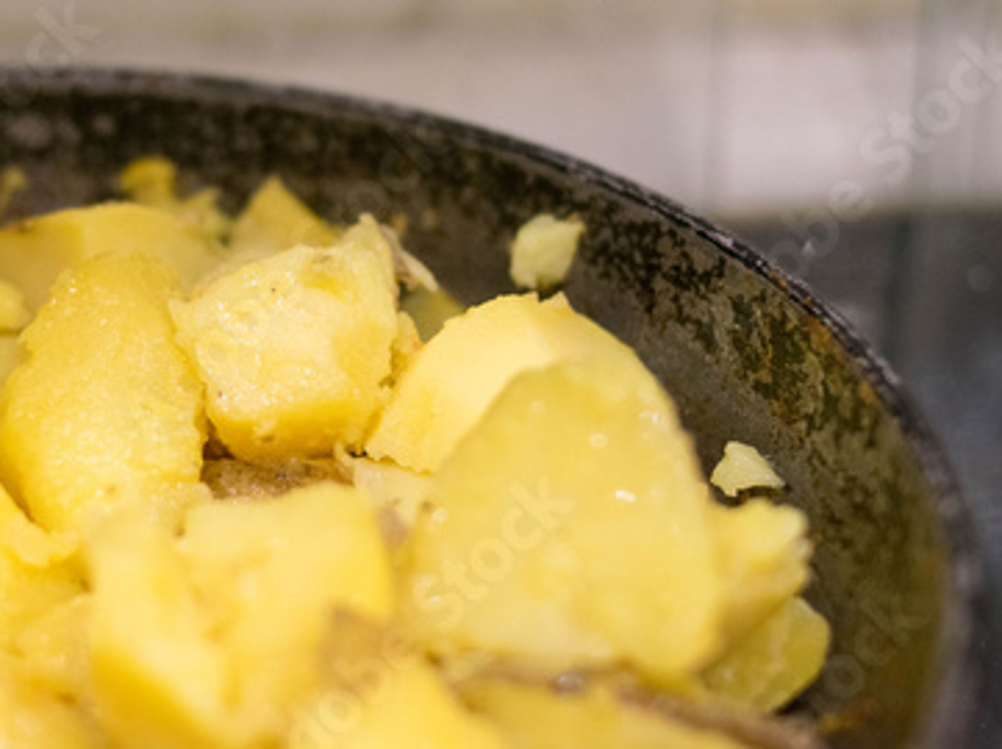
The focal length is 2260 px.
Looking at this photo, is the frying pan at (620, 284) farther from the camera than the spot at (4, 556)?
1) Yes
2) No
1) Yes
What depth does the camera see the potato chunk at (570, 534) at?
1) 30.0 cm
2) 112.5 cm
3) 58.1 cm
1) 30.0 cm
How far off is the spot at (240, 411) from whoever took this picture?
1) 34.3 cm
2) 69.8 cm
1) 34.3 cm
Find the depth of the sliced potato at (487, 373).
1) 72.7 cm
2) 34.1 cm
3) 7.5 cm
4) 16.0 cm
2) 34.1 cm
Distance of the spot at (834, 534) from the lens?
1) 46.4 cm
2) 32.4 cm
2) 32.4 cm
